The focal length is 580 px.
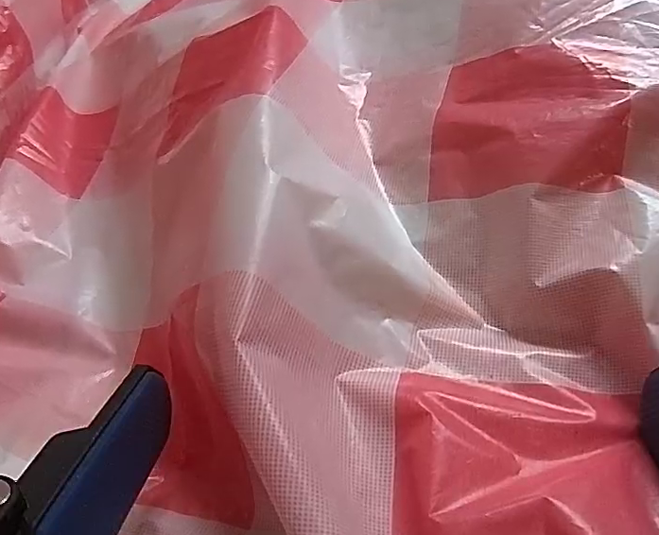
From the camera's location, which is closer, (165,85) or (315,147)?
(315,147)

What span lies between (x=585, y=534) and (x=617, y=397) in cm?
3.3

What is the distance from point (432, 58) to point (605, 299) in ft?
0.348

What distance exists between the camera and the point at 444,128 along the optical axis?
16.2 centimetres

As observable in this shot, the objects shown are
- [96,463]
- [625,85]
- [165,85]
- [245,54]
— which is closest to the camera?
[96,463]

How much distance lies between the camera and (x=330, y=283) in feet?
0.418

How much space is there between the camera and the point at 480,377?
11.6cm

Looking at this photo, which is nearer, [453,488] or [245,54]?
[453,488]

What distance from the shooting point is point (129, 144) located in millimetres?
211

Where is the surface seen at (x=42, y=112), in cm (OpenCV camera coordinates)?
(-13.4, -6.7, 23.8)

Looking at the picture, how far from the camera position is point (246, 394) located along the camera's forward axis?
0.106 metres

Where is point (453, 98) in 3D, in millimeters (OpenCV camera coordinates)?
(37, -51, 168)

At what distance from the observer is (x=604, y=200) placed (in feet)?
0.428

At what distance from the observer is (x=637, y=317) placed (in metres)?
0.108

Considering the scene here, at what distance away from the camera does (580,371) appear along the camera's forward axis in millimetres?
110

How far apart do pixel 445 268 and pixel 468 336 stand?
21 mm

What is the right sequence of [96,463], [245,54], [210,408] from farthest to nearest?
[245,54] > [210,408] > [96,463]

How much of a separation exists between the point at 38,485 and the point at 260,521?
0.141ft

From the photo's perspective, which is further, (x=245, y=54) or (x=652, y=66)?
(x=245, y=54)

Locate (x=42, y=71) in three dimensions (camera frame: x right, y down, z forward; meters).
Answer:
(-0.146, -0.092, 0.253)

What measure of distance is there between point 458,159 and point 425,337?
5.5cm

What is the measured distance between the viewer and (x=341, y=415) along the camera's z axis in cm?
11.1

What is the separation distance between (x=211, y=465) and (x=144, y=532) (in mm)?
21
